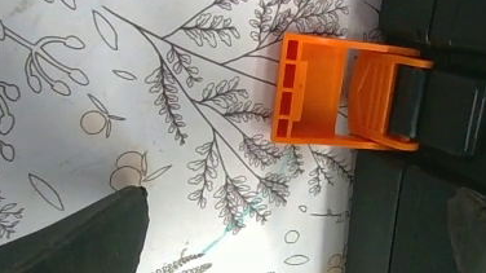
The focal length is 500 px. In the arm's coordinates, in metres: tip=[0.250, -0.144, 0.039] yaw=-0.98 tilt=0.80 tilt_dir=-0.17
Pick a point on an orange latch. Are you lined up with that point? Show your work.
Orange latch: pixel (313, 62)
Where the gripper would land, going straight down: (249, 167)
Error right in the image ≈ 0.021 m
Error up in the image ≈ 0.034 m
Image right, in the arm's axes = (cos(yaw), sin(yaw)) = (cos(-0.98), sin(-0.98)) = (0.557, -0.830)
Image up, in the arm's axes = (-sin(yaw), cos(yaw)) = (0.830, 0.557)
Move = error right · image right + error up · image up = 0.021 · (0.557, -0.830) + 0.034 · (0.830, 0.557) = (0.040, 0.002) m
Target = tip + move = (0.250, -0.144) + (0.040, 0.002) = (0.290, -0.142) m
Distance to move = √(0.040² + 0.002²) = 0.040 m
Lined up (within 0.02 m)? 0.040 ≥ 0.02, so no
